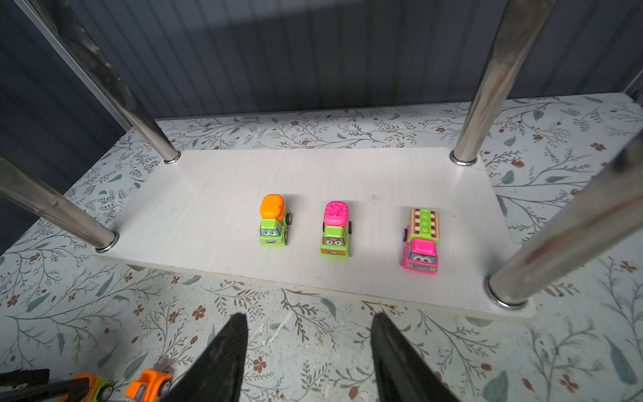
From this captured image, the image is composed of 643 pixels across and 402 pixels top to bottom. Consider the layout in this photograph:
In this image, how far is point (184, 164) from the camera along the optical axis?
386 millimetres

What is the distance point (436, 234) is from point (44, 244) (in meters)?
0.65

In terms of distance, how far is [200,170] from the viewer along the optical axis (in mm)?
368

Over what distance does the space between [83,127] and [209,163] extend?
51.5 cm

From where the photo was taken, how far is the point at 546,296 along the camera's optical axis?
239mm

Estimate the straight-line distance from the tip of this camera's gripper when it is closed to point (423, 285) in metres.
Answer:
0.15

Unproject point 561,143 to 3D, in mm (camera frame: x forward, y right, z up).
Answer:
(356, 398, 78)

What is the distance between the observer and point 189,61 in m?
0.55

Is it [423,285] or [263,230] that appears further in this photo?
[263,230]

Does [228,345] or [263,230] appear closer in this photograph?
[228,345]

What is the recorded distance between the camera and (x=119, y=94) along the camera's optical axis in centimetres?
31.5

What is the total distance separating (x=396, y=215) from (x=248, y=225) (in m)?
0.18

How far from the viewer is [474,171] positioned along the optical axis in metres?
0.27

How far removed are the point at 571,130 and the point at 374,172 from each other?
35.5 centimetres

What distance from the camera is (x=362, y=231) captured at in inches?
9.86

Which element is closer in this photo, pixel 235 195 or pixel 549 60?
pixel 235 195

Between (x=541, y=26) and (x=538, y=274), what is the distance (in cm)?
18.1

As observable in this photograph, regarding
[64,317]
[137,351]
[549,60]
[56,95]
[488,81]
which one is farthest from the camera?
[56,95]

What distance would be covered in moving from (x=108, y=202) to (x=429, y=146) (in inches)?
25.17

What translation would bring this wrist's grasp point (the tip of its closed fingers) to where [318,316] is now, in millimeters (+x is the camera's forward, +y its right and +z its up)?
(173, 11, -83)

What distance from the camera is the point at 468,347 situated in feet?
0.74

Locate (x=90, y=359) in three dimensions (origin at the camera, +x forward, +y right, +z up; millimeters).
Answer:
(282, -275, -193)

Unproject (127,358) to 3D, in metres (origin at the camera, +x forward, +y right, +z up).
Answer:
(0.275, -0.222, -0.187)

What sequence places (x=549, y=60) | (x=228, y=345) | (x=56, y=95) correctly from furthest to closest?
(x=56, y=95) > (x=549, y=60) > (x=228, y=345)

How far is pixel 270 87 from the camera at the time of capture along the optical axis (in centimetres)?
55.8

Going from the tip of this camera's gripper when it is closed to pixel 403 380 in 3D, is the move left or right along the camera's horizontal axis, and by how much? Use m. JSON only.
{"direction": "right", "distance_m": 0.028}

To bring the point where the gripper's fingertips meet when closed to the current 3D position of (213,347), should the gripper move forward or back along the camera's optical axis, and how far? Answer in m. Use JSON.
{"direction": "back", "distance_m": 0.021}
